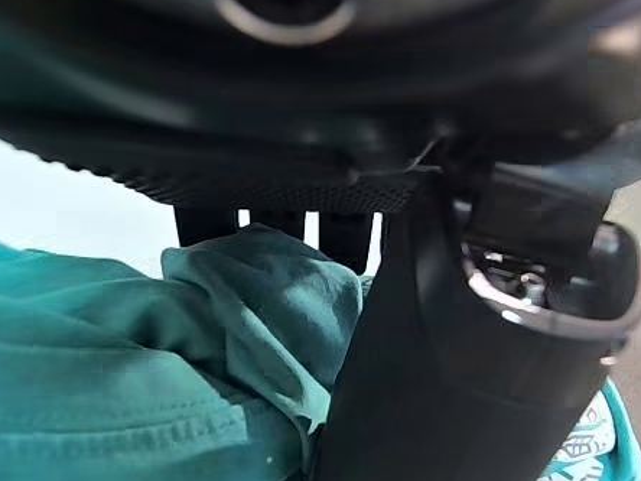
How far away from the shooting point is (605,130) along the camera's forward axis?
0.058 meters

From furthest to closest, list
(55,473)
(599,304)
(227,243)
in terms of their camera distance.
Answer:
(227,243), (55,473), (599,304)

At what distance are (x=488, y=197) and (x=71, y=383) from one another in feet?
0.300

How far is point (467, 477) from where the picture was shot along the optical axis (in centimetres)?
6.5

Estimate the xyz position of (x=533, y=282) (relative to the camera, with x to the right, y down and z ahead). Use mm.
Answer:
(31, 6, 62)

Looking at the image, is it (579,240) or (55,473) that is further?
(55,473)

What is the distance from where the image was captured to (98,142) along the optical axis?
0.207 feet

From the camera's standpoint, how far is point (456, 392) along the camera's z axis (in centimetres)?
6.0

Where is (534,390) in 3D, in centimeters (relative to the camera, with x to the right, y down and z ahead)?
(3.0, 2.1, 5.8)

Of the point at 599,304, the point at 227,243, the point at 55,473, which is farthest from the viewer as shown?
the point at 227,243

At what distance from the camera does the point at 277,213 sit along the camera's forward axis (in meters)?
0.118

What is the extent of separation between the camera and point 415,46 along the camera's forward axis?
5.0 cm

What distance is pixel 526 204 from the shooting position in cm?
6.1

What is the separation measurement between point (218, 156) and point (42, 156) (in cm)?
2.7

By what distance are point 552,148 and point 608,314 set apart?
24 mm

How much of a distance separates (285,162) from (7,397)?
0.078 meters

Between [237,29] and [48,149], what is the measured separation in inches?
1.35

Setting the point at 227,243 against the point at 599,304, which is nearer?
the point at 599,304

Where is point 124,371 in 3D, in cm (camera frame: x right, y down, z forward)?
(-4.4, 2.9, 9.6)

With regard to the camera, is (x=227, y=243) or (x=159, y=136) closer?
(x=159, y=136)

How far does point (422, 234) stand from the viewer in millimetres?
63

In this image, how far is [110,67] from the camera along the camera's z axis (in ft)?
0.178

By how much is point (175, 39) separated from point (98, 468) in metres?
0.085
